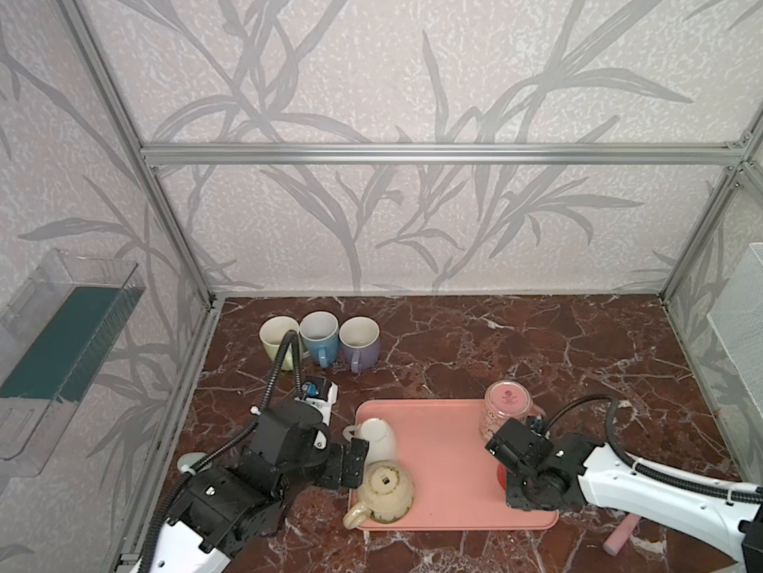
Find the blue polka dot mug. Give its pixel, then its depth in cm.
(319, 329), 107.7 cm
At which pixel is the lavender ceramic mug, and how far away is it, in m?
(361, 336), 1.085 m
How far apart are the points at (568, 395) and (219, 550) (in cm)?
78.6
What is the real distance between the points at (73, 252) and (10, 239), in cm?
13.1
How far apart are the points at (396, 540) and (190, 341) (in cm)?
72.3
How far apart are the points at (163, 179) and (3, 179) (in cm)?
36.1
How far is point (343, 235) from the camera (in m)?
1.15
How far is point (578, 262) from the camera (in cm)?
121.9
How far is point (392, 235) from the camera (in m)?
1.15
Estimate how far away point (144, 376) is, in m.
1.02
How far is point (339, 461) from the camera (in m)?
0.64
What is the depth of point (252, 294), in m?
1.25
